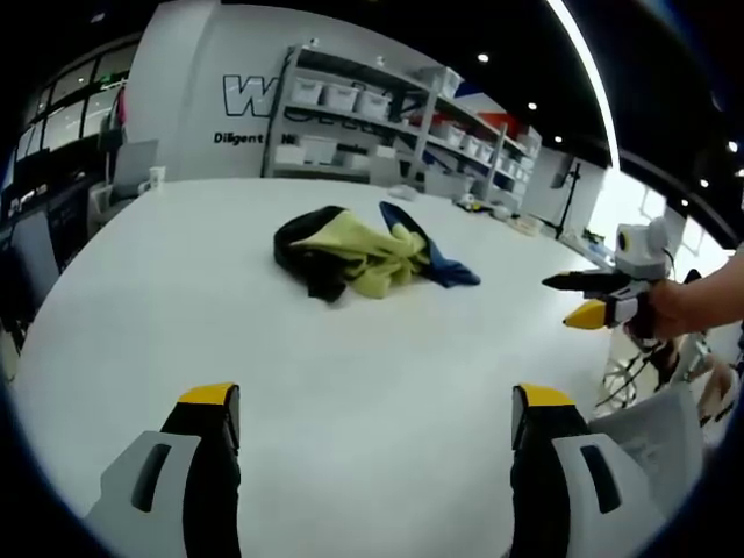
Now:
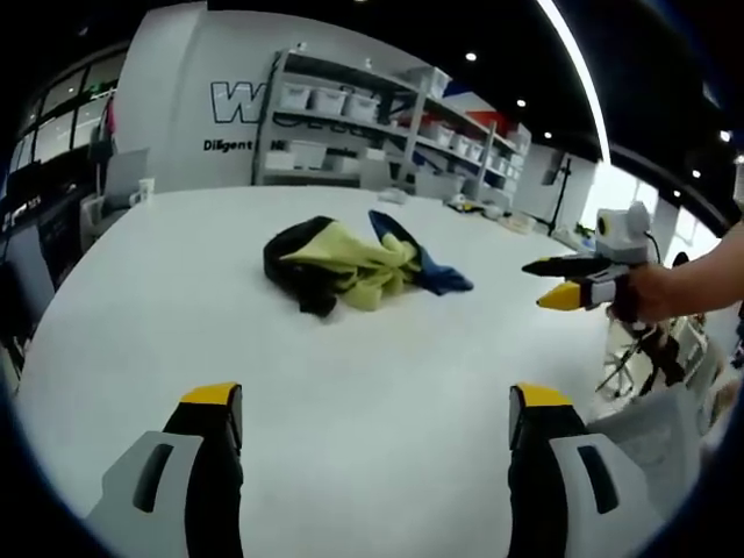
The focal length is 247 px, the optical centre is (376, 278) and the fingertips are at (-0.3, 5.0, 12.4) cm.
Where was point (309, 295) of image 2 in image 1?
[318, 281]
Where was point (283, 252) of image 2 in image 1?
[293, 239]
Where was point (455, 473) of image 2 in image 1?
[458, 467]
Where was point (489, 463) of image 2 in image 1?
[492, 462]
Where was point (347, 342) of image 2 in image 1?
[353, 331]
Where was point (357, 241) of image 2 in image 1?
[367, 229]
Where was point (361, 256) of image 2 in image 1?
[371, 244]
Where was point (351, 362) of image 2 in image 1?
[358, 348]
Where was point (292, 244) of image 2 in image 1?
[302, 232]
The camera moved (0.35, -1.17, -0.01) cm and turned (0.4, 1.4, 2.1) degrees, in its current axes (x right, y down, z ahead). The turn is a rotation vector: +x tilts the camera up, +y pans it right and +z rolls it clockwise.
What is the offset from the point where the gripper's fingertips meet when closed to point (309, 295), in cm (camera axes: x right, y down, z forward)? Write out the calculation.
Same point in image 1: (318, 281)
Lens distortion: small
Corrected for the turn = (318, 281) rotated by (-0.4, -1.4, -2.1) degrees = (312, 285)
Disparity in y = 285 - 295 = -10 px
Pixels from centre = 285 - 278 = 7 px
Depth = (focal length × move down - pixels from centre × move ahead) / disparity = (247 × (-1.17) - 7 × (-0.01)) / (-10) = (-288.99 - (-0.07)) / (-10) = -288.92 / (-10) = 28.9 cm
Right of the camera ≈ -8.1 cm
Down from the camera ≈ 2.1 cm
Offset = (right, down, depth) - fingertips = (-8.1, 2.1, 28.9) - (-0.3, 5.0, 12.4) = (-7.8, -2.9, 16.5) cm
Is that point where the fingertips would close? no
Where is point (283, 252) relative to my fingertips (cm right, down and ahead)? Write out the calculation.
Same point in image 1: (293, 239)
Lens distortion: small
Corrected for the turn = (293, 239) rotated by (-0.4, -1.4, -2.1) degrees = (285, 244)
Disparity in y = 244 - 252 = -8 px, too small to triangulate
Estimated depth ≈ 32.4 cm
Right of the camera ≈ -13.0 cm
Down from the camera ≈ -3.6 cm
Offset = (right, down, depth) - fingertips = (-13.0, -3.6, 32.4) - (-0.3, 5.0, 12.4) = (-12.7, -8.6, 20.0) cm
Is that point where the fingertips would close? no
